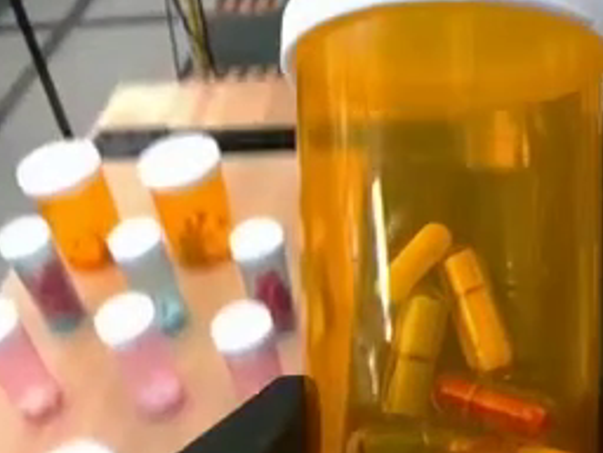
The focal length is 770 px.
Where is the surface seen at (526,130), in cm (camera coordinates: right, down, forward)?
(2.7, -1.1, 9.0)

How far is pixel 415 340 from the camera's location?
8.9 cm

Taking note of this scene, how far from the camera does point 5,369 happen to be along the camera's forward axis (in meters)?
0.366

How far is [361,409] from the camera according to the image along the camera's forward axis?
0.298 feet

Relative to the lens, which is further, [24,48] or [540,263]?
[24,48]

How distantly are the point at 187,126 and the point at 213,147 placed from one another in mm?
233

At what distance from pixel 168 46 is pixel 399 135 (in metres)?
2.734

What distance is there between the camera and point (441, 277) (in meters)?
0.090

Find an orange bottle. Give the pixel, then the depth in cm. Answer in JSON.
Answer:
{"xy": [448, 251], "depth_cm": 9.0}

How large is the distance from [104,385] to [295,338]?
10.1 cm

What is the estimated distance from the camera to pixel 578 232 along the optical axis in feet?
0.308

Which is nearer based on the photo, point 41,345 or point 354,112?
point 354,112

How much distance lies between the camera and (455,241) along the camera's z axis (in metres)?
0.090

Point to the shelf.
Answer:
(102, 442)

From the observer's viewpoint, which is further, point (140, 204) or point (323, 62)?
point (140, 204)

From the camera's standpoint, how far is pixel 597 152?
0.098m

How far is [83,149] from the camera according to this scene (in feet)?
1.485

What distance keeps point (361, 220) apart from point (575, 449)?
3.8cm

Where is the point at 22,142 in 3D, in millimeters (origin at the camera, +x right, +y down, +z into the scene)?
(-813, -242, 2358)
